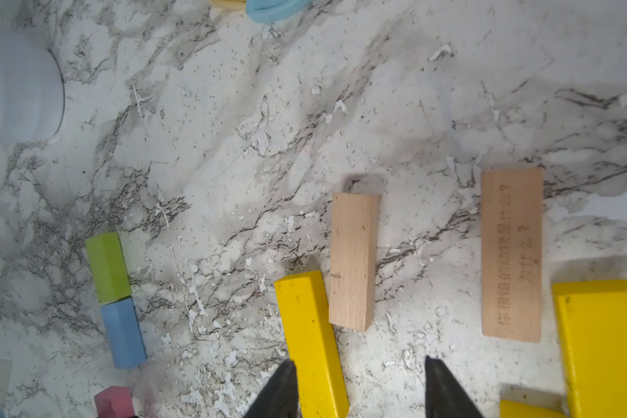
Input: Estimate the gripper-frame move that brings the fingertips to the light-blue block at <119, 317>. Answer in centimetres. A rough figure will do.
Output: left by 22, down by 11 and forward by 13
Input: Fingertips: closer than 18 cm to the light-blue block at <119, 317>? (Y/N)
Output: N
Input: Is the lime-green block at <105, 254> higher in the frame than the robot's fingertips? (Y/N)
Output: Y
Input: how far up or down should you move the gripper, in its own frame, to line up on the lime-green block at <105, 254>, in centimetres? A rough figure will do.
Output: down by 6
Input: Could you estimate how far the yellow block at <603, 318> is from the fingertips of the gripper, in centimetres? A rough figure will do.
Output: 11
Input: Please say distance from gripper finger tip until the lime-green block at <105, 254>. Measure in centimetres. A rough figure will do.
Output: 29
